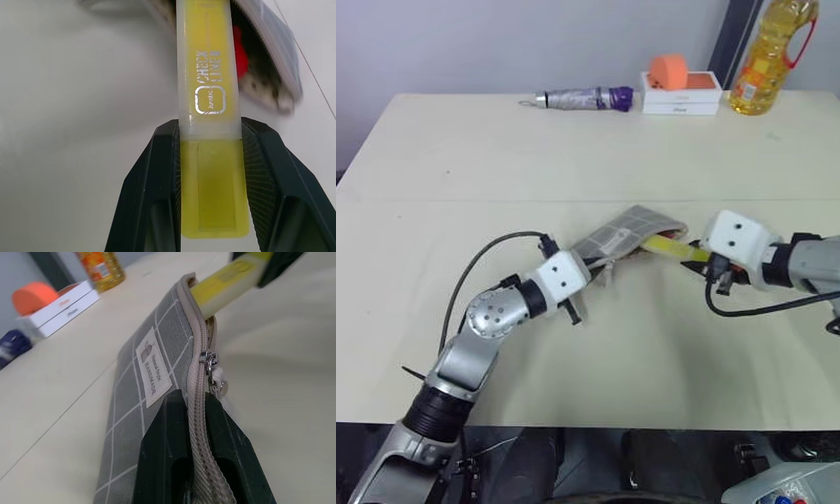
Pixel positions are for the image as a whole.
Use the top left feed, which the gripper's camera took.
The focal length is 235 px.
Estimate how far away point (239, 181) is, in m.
0.09
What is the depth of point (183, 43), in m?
0.10
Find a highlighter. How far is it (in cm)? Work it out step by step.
Position in the image: (208, 74)
Opposite edges: (179, 107), (238, 106)
Size in the image = sqrt((238 - 179)^2 + (107 - 106)^2) = 59 px
Physical size: about 2.3 cm
Distance from the camera = focal length * physical size / size in the image = 235 * 2.3 / 59 = 9.2 cm
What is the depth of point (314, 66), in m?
0.24
